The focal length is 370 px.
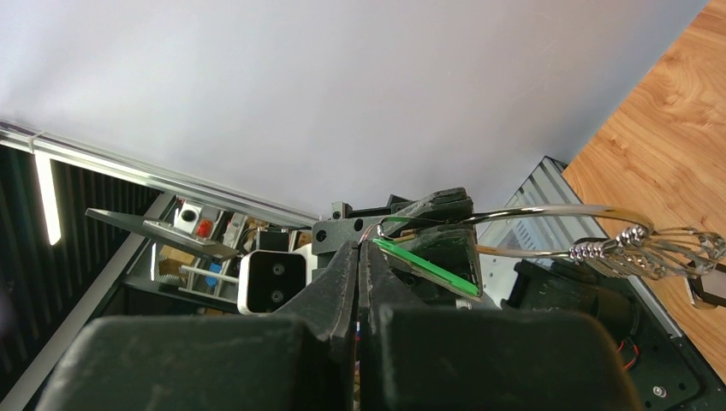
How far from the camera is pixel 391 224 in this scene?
0.181m

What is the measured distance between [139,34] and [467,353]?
663mm

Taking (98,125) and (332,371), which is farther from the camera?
(98,125)

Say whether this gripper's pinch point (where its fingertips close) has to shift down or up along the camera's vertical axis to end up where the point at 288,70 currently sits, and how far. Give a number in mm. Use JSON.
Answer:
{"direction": "up", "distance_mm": 226}

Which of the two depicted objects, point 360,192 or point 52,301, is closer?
point 360,192

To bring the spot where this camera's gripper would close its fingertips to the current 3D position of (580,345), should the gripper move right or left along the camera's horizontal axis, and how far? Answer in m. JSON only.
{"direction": "right", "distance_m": 0.025}

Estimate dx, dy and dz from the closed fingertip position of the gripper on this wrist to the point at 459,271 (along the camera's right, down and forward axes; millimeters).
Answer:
(54, 14, 28)

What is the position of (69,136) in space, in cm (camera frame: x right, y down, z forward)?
(-51.8, -12.0, 65.0)

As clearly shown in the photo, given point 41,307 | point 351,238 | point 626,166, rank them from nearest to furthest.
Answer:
point 351,238 < point 626,166 < point 41,307

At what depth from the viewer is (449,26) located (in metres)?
0.526

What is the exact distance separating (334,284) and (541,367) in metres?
0.068

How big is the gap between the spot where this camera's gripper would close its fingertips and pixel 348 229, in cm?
7.1

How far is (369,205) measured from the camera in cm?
74.1

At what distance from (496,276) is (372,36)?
37.6cm

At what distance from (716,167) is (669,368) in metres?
0.217

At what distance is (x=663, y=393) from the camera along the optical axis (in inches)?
14.30

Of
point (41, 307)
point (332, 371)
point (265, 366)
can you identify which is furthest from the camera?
point (41, 307)

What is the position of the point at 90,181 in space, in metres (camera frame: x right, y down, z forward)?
(-2.478, -0.207, 3.352)

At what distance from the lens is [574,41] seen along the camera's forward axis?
53.4 cm

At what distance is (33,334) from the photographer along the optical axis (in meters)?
3.149

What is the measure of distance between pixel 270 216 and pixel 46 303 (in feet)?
11.995

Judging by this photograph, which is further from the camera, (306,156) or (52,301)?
(52,301)

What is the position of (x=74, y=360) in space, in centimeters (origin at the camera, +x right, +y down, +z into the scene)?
(-2.5, 1.4, 3.2)

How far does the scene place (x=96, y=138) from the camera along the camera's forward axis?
65.3 centimetres

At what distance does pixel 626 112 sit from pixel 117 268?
481.8cm

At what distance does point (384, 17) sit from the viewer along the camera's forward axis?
0.522 meters

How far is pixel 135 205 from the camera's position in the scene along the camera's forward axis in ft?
14.073
